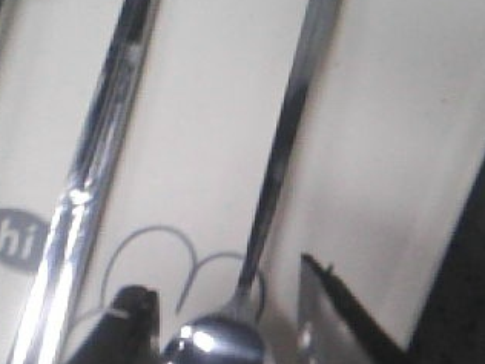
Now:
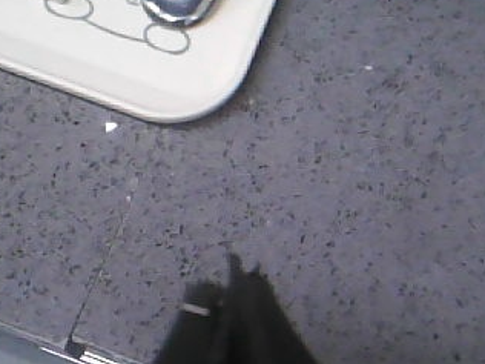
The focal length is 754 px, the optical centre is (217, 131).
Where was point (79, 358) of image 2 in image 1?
out of view
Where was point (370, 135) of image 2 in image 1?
out of view
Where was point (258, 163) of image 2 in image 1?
out of view
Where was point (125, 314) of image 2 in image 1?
out of view
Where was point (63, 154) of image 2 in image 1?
out of view
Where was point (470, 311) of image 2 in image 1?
out of view
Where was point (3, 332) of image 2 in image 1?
out of view
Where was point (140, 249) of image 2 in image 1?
out of view
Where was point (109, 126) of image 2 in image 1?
out of view
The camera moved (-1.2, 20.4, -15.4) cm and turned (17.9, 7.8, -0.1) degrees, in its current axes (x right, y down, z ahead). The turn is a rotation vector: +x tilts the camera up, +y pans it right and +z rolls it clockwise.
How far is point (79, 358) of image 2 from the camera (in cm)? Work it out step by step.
Same point in image 1: out of view, so can't triangulate
Depth ≈ 28.3 cm
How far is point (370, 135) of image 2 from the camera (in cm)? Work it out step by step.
Same point in image 1: out of view, so can't triangulate
Depth ≈ 31.4 cm
